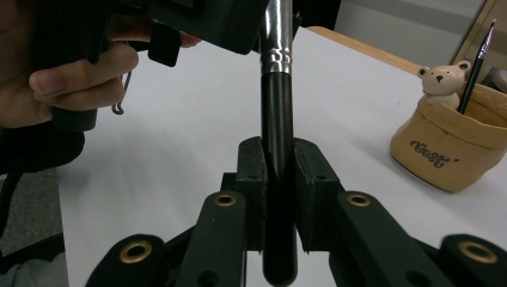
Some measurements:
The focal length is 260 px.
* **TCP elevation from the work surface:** 11.2 centimeters
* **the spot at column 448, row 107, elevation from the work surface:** 7.7 centimeters
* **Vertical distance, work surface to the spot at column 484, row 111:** 5.9 centimeters
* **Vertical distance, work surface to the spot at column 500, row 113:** 6.3 centimeters
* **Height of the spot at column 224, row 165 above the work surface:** 0.0 centimeters
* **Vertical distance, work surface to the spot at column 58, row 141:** 6.0 centimeters
